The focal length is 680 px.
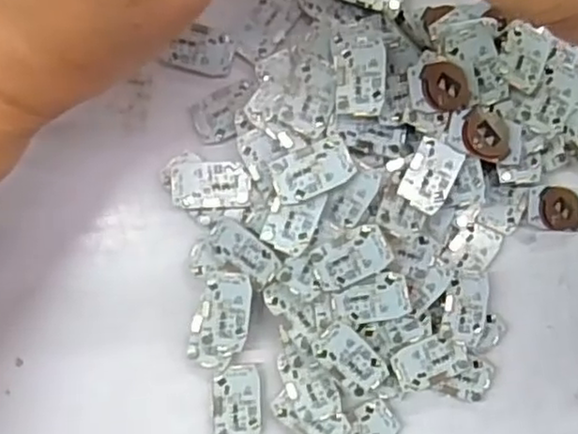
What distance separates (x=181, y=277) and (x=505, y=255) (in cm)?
13.2

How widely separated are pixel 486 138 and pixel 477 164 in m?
0.011

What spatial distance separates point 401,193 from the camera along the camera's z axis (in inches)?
9.96

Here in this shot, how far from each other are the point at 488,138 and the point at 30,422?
20.6 centimetres

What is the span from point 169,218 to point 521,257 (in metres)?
0.145

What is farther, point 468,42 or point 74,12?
point 468,42

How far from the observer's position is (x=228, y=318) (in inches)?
10.42

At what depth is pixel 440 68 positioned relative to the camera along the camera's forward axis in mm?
246

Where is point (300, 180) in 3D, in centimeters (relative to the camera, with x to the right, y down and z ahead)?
(0.5, -1.3, 25.1)

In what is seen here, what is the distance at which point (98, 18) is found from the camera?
0.191 meters

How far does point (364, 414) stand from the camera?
269 millimetres

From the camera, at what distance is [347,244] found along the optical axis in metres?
0.252

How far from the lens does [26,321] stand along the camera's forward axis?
0.912 ft

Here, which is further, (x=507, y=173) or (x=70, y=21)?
(x=507, y=173)

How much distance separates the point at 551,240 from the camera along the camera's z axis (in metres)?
0.278

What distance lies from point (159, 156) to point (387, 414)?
0.450 ft

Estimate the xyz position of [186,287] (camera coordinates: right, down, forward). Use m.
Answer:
(-0.040, 0.028, 0.275)

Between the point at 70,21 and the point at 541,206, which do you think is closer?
the point at 70,21

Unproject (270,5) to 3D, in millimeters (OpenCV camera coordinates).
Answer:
(-7, -85, 278)

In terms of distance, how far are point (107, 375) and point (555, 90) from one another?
0.682 ft

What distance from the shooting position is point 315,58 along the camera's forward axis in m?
0.259
